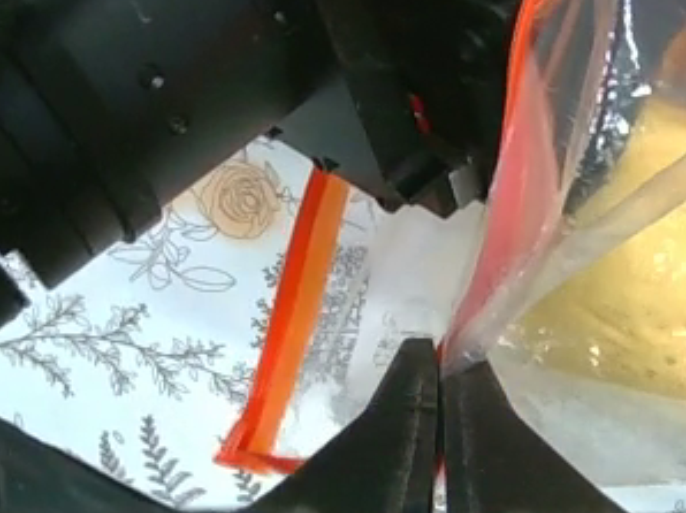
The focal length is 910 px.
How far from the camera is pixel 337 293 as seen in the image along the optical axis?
302mm

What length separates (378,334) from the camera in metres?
0.298

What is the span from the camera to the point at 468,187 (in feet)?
0.572

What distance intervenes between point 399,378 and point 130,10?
0.216 ft

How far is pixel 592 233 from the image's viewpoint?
20.7 centimetres

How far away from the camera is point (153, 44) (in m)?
0.137

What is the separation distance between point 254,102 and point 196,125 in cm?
1.1

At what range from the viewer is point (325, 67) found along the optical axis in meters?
0.154

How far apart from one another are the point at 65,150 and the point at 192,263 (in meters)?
0.184

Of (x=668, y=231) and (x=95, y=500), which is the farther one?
(x=95, y=500)

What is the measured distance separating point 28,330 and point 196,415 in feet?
0.242

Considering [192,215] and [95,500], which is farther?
[95,500]

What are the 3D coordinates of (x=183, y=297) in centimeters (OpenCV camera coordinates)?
(-5.5, 1.4, 32.4)

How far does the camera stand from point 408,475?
90 millimetres

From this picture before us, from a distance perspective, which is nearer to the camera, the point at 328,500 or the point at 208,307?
the point at 328,500

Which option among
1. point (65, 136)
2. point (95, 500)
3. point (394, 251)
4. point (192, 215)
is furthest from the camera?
point (95, 500)

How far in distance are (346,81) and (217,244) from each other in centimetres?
17.3

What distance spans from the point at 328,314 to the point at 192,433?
69 millimetres

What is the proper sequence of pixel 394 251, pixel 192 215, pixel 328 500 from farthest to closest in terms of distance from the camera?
pixel 192 215 > pixel 394 251 > pixel 328 500

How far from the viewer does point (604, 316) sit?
0.686 feet

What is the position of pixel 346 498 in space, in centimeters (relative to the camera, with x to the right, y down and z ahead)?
(0.0, 2.2, 8.4)

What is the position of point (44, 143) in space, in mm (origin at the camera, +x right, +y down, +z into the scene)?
(-43, -16, 136)

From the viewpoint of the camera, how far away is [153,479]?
336mm
